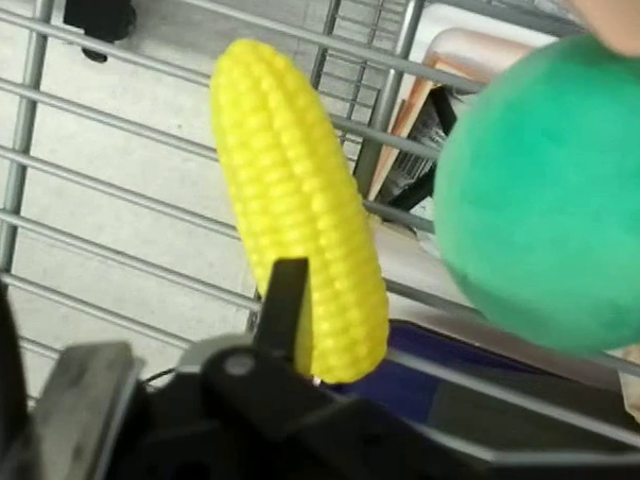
**Which is further into the scene, the green ball located at x=582, y=198 or the yellow corn cob located at x=298, y=216?**
yellow corn cob

**Which is further into the scene, the spot at x=530, y=132 or the spot at x=158, y=19?**
spot at x=158, y=19

**Which is further into the scene, the spot at x=20, y=177 or the spot at x=33, y=477?**
spot at x=20, y=177

**Which is further into the scene, the spot at x=267, y=165 or the spot at x=138, y=476?**
spot at x=267, y=165

**Depth of the spot at x=248, y=380 from the viewer? Report lengths in cm. Round it.**
11

**What's the length of the vector from the yellow corn cob located at x=298, y=216 to the green ball located at x=582, y=198? Report lengths in cm. Round it.**
7

